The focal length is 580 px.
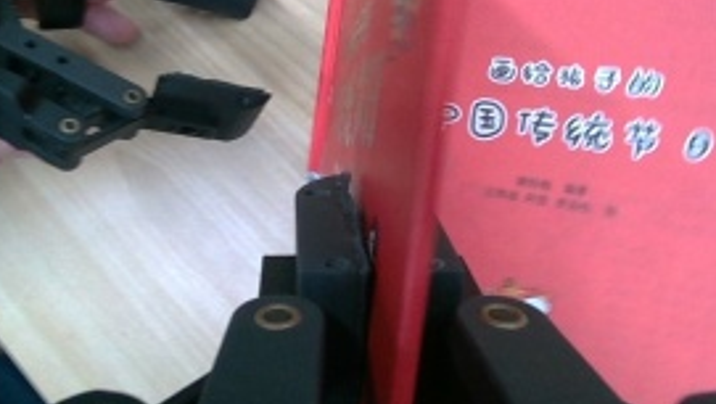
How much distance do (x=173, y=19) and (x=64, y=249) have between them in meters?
0.125

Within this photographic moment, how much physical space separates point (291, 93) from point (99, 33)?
0.089m

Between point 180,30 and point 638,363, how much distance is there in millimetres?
218

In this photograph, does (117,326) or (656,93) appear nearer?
(656,93)

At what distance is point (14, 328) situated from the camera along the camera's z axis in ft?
0.941

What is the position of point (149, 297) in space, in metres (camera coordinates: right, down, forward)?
(-0.098, 0.045, 0.264)

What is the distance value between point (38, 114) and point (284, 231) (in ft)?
0.359

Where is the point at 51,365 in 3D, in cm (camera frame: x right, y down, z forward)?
(-15.7, 8.4, 28.3)

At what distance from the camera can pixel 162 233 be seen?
10.18 inches

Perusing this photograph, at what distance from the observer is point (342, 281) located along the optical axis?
0.264ft

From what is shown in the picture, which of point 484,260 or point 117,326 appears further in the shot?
point 117,326

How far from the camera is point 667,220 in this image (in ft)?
0.610

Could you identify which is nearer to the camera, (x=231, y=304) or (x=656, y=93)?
(x=656, y=93)

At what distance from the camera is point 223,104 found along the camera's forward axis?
19.0cm

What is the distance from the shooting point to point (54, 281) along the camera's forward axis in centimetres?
27.7

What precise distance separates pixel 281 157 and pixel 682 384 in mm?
162

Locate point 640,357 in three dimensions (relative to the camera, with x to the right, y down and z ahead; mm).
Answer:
(90, 50, 192)

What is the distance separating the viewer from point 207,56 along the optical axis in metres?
0.245

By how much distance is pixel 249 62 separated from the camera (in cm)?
24.1

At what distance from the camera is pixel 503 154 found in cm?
19.4
